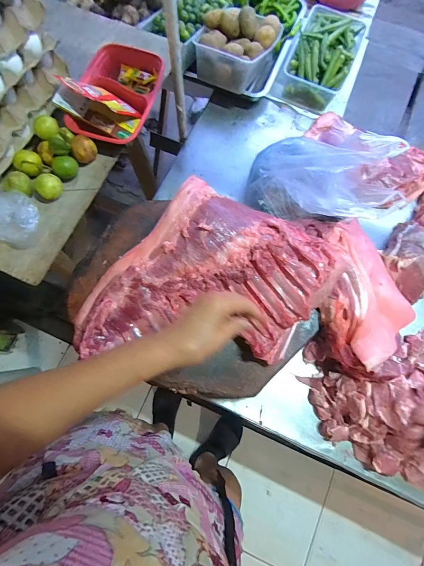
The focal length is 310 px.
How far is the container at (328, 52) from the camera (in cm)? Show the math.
Edges: (342, 13), (299, 106)
Real span: about 27.2 cm
Span in the image = sqrt((342 - 299)^2 + (106 - 13)^2) = 102 px
Depth = focal length * real span / span in the image = 310 * 27.2 / 102 = 82.7 cm
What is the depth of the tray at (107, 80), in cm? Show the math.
Edges: (131, 46), (99, 141)
Real span: about 19.5 cm
Span in the image = sqrt((131 - 99)^2 + (141 - 46)^2) = 100 px
Depth = focal length * real span / span in the image = 310 * 19.5 / 100 = 60.5 cm
